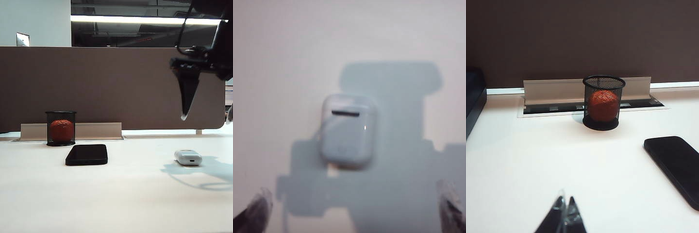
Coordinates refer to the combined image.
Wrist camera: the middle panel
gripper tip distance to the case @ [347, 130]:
0.081 m.
